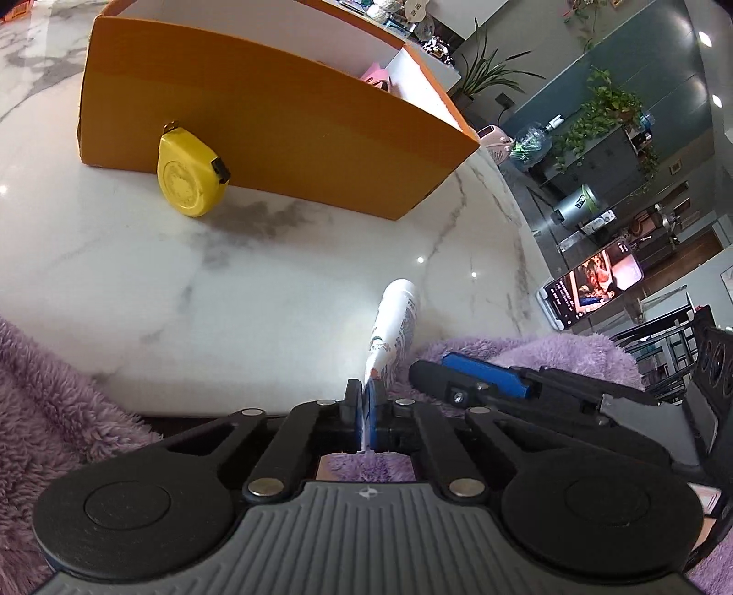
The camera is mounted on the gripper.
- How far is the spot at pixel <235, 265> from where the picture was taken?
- around 21cm
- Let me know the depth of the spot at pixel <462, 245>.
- around 39cm
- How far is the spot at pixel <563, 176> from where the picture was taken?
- around 242cm
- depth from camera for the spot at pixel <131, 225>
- around 18cm
